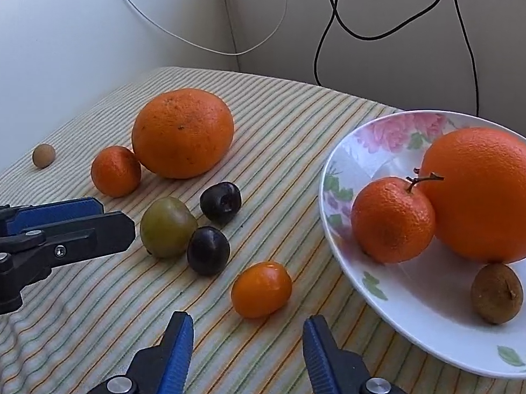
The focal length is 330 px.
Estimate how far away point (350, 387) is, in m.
0.077
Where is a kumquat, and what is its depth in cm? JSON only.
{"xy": [261, 289], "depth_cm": 14.0}
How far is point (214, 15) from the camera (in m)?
0.465
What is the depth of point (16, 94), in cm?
29.4
